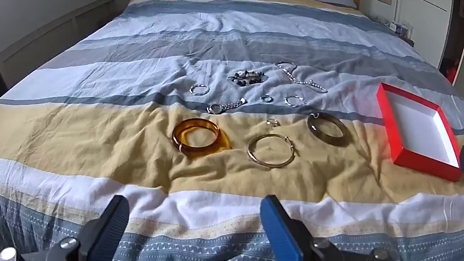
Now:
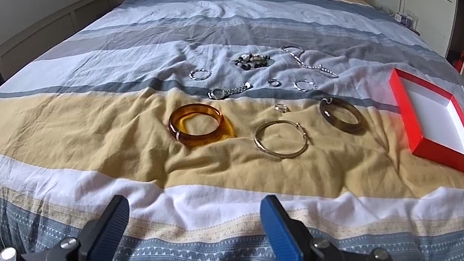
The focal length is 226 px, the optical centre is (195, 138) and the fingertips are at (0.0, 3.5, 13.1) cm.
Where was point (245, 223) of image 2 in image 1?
[238, 222]
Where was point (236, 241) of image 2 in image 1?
[230, 238]
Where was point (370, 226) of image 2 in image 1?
[346, 228]
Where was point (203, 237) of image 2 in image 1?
[202, 234]
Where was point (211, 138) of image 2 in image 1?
[209, 150]
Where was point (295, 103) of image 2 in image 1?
[285, 118]
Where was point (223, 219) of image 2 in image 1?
[219, 219]
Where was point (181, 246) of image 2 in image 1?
[184, 241]
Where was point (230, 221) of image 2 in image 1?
[225, 221]
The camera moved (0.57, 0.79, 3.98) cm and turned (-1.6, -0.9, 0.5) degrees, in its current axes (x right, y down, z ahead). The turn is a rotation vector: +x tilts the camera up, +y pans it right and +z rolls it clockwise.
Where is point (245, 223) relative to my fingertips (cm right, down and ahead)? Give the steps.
In image 1: (238, 222)
Lens distortion: small
Without the rotation = (238, 222) rotated by (1.6, 0.9, -0.5) degrees = (242, 215)
Disparity in y = 215 - 223 = -8 px, too small to triangulate
Depth ≈ 18.2 cm
Right of the camera ≈ 4.3 cm
Down from the camera ≈ 7.3 cm
From the fingertips = (right, down, depth) - fingertips = (4.3, 7.3, 18.2) - (0.0, 3.5, 13.1) = (4.3, 3.8, 5.1) cm
Would closing now pinch that exact spot? no
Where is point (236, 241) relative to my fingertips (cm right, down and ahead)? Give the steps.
In image 1: (230, 238)
Lens distortion: too large to triangulate
Depth ≈ 17.3 cm
Right of the camera ≈ 3.4 cm
Down from the camera ≈ 8.7 cm
From the fingertips = (right, down, depth) - fingertips = (3.4, 8.7, 17.3) - (0.0, 3.5, 13.1) = (3.4, 5.2, 4.2) cm
Would closing now pinch that exact spot? no
